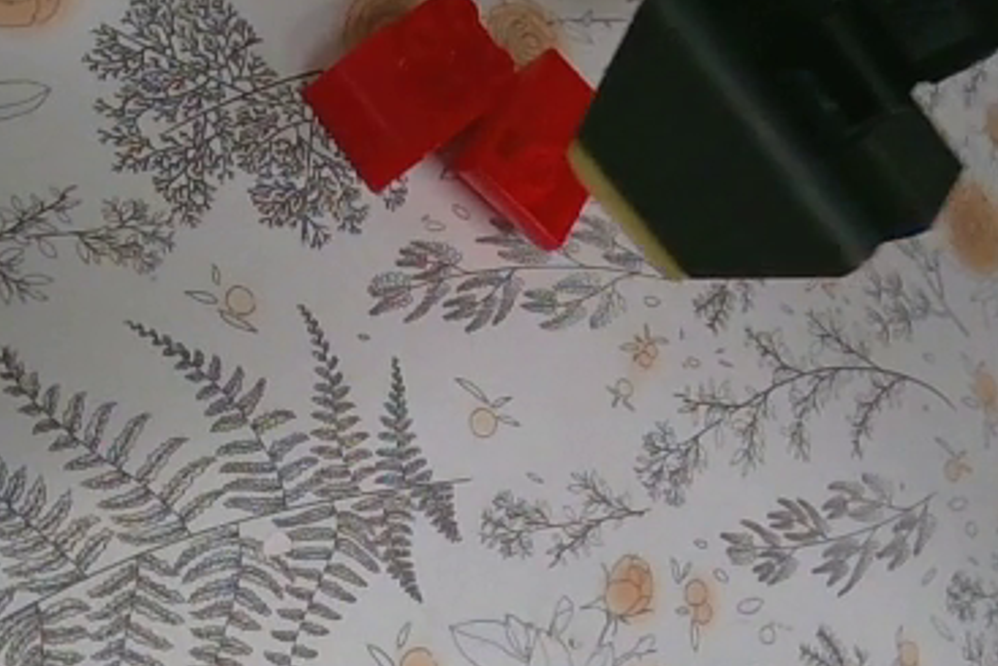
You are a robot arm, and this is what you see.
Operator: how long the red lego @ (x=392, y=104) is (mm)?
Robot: About 50 mm.
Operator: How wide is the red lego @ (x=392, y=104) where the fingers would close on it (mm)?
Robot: About 31 mm.
